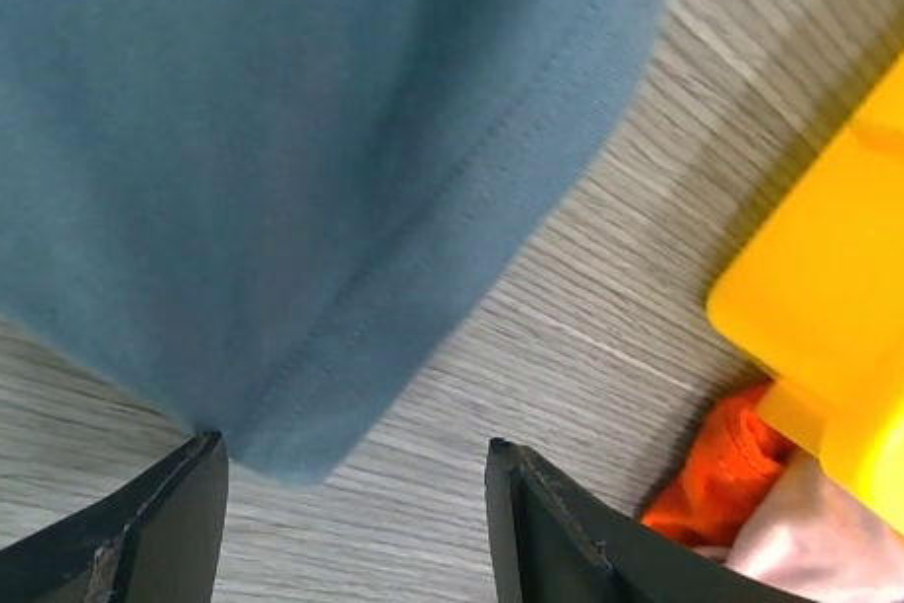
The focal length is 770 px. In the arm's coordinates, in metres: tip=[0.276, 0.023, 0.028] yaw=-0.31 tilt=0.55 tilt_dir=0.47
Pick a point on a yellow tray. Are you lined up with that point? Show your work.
Yellow tray: at (863, 296)
Going straight down, the gripper lands at: (333, 422)
Error right in the picture ≈ 0.097 m
Error up in the picture ≈ 0.028 m
Picture right, in the arm's axes = (cos(yaw), sin(yaw)) = (cos(-0.31), sin(-0.31)) = (0.952, -0.305)
Picture up, in the arm's axes = (-sin(yaw), cos(yaw)) = (0.305, 0.952)
Move = error right · picture right + error up · picture up = 0.097 · (0.952, -0.305) + 0.028 · (0.305, 0.952) = (0.101, -0.003) m
Goal = tip + move = (0.276, 0.023) + (0.101, -0.003) = (0.377, 0.020) m
Length of the move = √(0.101² + (-0.003)²) = 0.101 m
Lined up (within 0.02 m)? 0.101 ≥ 0.02, so no
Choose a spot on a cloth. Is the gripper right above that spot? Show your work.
Cloth: at (237, 144)
Going straight down, the gripper lands at: (333, 422)
Error right in the picture ≈ -0.015 m
Error up in the picture ≈ 0.058 m
Picture right, in the arm's axes = (cos(yaw), sin(yaw)) = (cos(-0.31), sin(-0.31)) = (0.952, -0.305)
Picture up, in the arm's axes = (-sin(yaw), cos(yaw)) = (0.305, 0.952)
Move = error right · picture right + error up · picture up = -0.015 · (0.952, -0.305) + 0.058 · (0.305, 0.952) = (0.003, 0.060) m
Goal = tip + move = (0.276, 0.023) + (0.003, 0.060) = (0.279, 0.083) m
Length of the move = √(0.003² + 0.060²) = 0.060 m
Lined up (within 0.02 m)? 0.060 ≥ 0.02, so no
